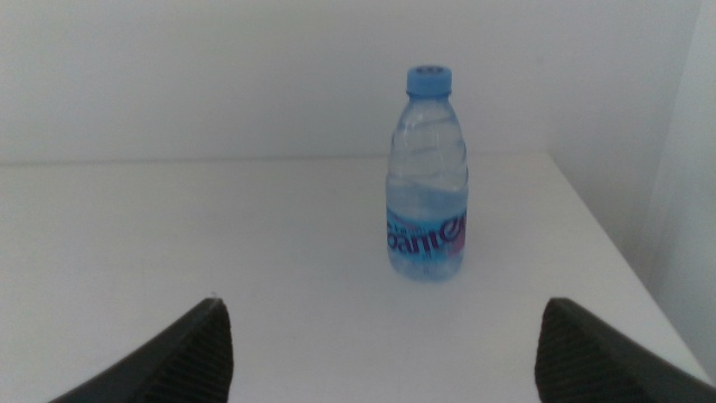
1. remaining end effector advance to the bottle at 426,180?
Roughly 25.8 cm
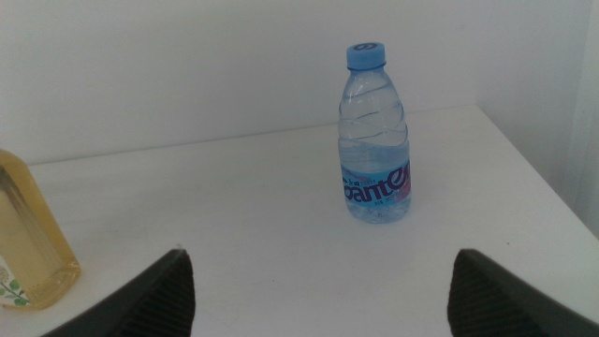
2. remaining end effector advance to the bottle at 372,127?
Roughly 25.6 cm
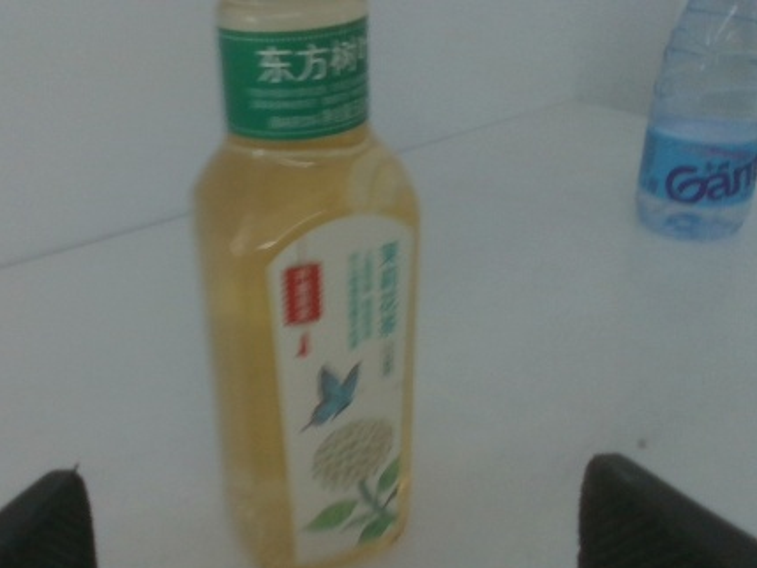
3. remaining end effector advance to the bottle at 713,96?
Roughly 33.9 cm
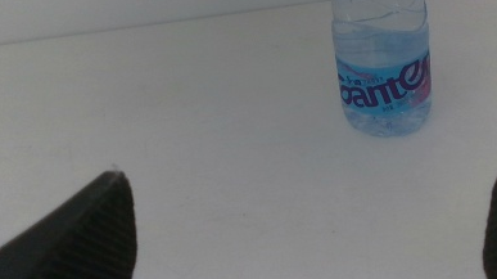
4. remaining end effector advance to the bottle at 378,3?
Roughly 25.7 cm
